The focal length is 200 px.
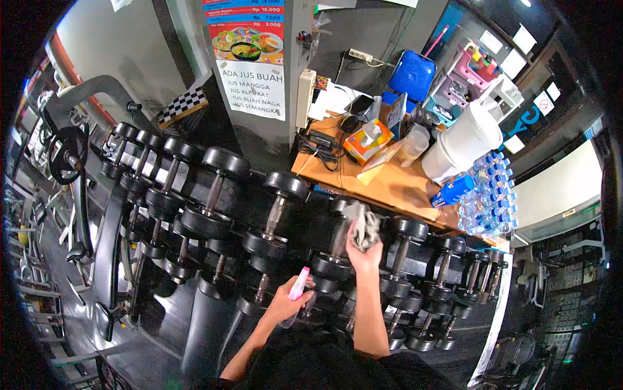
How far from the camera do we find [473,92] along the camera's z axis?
109.6 centimetres

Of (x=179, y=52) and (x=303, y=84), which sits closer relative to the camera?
(x=303, y=84)

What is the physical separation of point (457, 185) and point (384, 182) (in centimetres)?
30.8

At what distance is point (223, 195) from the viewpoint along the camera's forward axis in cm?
63.8

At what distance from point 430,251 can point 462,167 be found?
1.249ft

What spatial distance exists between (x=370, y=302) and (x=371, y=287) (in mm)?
36

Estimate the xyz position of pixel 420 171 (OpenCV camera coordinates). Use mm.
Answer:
(498, -129, 809)

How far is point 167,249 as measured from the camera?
0.845 m

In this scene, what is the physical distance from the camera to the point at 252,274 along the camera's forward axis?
81.3cm

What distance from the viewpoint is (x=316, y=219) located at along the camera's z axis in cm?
65.0

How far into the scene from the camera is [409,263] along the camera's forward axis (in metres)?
0.632

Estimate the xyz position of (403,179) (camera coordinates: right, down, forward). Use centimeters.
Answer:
(39.6, -8.7, 78.7)

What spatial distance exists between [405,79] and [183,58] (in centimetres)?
160.0

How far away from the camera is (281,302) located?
15.91 inches

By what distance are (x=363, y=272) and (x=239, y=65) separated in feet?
2.012

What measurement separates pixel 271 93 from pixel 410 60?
1428 mm

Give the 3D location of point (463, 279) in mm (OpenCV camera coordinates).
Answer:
(653, 339, 615)

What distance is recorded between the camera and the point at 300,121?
27.97 inches

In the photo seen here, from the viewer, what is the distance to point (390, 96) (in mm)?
1517
